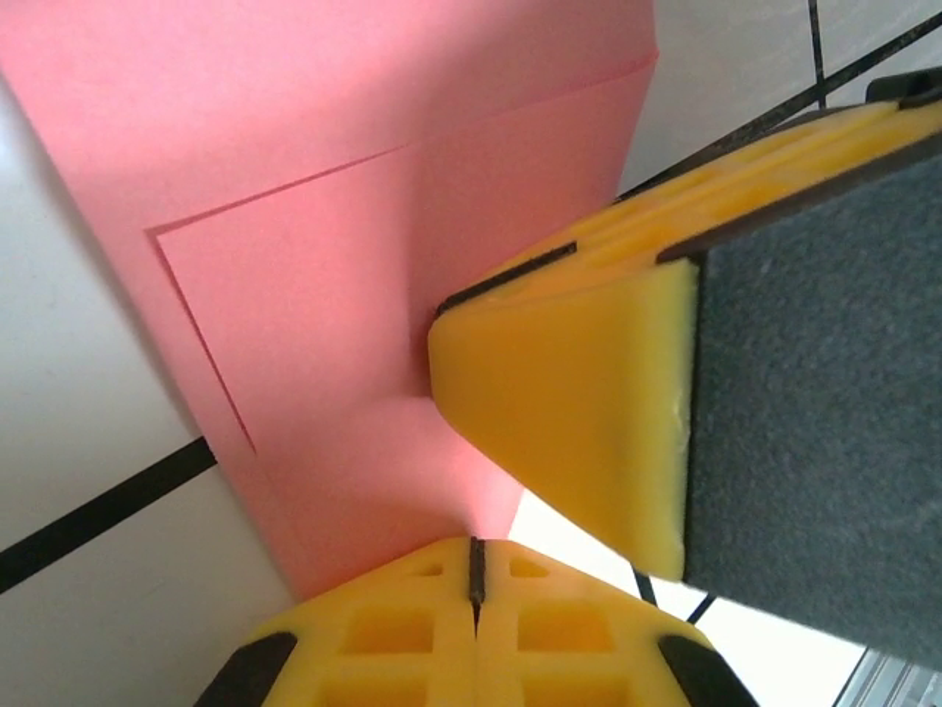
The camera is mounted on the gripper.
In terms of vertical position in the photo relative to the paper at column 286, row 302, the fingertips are further down.
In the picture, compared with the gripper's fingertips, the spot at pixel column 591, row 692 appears lower.
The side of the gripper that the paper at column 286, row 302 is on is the left.
